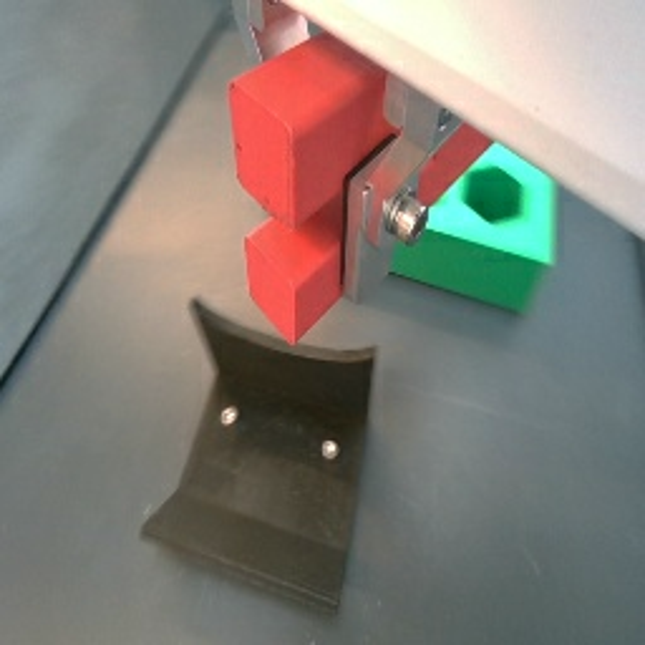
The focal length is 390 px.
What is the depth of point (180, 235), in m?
0.378
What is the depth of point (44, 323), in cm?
34.1
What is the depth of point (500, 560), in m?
0.249
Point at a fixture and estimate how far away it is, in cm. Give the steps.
Location: (273, 467)
Edge pixels: (195, 439), (358, 475)
Size in pixels = sqrt((358 - 195)^2 + (475 - 439)^2) = 167 px
True size: about 11.7 cm
Distance from the camera = focal length * true size / size in pixels = 390 * 11.7 / 167 = 27.3 cm
